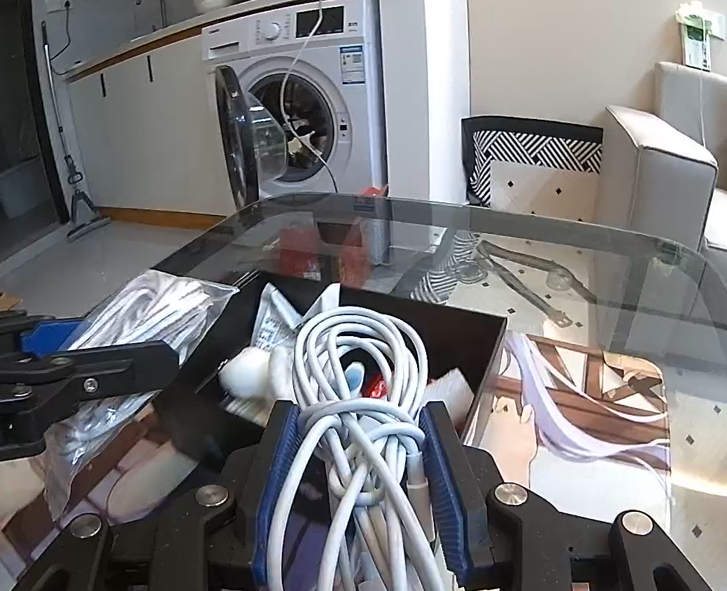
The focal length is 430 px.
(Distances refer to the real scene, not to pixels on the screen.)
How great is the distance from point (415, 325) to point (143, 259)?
165.6cm

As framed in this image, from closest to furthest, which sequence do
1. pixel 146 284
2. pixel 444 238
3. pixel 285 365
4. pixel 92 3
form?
pixel 146 284 → pixel 285 365 → pixel 444 238 → pixel 92 3

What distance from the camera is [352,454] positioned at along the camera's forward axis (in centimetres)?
10.2

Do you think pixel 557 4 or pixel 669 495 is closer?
pixel 669 495

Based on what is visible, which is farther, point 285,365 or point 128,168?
point 128,168

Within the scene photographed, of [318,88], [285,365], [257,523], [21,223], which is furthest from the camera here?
[21,223]

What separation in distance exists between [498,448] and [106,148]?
2261mm

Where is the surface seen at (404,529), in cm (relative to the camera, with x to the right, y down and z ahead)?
(1.0, 5.4, 8.9)

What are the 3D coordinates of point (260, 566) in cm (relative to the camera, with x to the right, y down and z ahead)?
(-1.9, 4.9, 6.6)

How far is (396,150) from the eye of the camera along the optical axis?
1.17 m

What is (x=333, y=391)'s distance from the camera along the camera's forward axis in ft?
0.41

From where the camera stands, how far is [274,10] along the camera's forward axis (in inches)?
40.74

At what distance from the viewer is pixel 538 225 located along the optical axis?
0.54 metres

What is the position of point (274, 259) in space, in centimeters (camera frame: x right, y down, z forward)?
(-10.3, -4.2, 49.3)

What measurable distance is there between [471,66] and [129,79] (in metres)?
1.44

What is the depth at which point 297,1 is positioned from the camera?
1045 millimetres

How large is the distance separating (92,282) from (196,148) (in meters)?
0.68

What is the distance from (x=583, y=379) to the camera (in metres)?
0.28

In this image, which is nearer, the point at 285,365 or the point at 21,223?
the point at 285,365

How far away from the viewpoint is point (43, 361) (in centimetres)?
11.1

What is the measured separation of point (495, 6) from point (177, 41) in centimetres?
117.9

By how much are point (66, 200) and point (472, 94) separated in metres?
2.10

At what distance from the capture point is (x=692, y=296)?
0.40 metres
